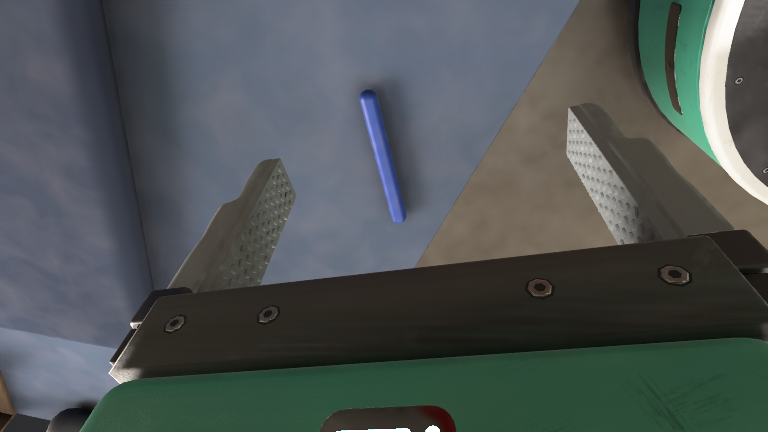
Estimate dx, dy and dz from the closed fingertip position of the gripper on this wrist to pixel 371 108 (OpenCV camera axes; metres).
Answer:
(-0.024, -0.059, 0.153)

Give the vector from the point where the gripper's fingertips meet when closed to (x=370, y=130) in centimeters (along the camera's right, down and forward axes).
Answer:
(-2.5, -4.4, 16.5)

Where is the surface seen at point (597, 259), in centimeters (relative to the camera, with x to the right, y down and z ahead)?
(3.8, 0.8, 7.2)

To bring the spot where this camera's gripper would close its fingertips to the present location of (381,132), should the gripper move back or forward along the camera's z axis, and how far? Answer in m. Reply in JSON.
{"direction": "forward", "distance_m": 0.166}

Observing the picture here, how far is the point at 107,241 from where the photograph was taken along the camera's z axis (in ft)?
1.243

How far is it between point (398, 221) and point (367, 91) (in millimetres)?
125

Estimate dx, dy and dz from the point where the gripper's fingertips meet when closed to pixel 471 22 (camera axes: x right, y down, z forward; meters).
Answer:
(0.047, -0.112, 0.124)

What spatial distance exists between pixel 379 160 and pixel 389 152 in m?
0.011

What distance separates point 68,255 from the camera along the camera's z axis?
393 mm

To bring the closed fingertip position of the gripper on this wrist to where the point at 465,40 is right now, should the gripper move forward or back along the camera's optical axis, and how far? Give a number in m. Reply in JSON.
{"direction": "forward", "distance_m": 0.131}

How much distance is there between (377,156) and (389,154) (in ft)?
0.033

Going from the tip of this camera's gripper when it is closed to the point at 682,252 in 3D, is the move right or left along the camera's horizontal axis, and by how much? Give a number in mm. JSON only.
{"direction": "right", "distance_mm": 36}

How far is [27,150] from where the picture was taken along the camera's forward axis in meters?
0.322

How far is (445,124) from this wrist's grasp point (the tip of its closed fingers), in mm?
183

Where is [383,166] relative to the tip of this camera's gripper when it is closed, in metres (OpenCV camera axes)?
(-0.014, -0.018, 0.183)

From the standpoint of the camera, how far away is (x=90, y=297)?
43.0cm

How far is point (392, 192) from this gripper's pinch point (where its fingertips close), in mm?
199

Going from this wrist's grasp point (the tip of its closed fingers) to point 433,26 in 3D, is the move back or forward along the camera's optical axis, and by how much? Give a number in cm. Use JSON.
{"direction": "forward", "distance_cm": 12.7}

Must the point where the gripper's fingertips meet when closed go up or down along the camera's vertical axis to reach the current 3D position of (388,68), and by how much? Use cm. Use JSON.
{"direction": "up", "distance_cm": 8.8}

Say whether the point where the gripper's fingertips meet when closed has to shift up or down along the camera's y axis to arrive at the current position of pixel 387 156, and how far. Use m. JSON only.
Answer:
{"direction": "up", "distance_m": 0.026}
